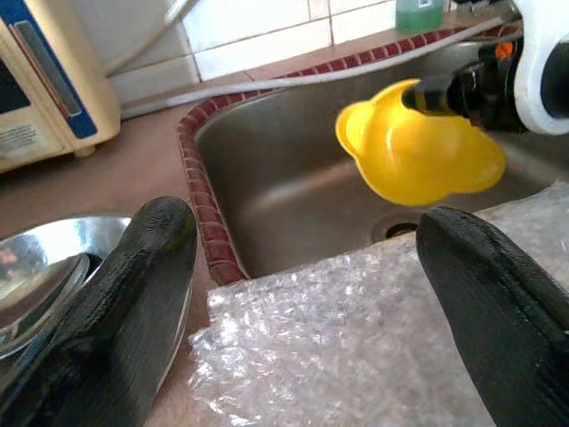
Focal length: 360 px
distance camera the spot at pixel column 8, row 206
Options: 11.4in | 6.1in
11.4in
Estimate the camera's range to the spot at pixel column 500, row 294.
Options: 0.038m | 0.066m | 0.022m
0.066m
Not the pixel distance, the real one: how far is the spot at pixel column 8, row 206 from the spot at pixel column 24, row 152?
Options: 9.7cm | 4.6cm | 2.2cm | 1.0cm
4.6cm
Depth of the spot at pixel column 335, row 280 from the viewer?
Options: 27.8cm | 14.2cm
14.2cm
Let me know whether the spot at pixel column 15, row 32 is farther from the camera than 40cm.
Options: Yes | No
No
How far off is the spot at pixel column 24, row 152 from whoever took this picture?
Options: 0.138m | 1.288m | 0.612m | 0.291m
0.291m
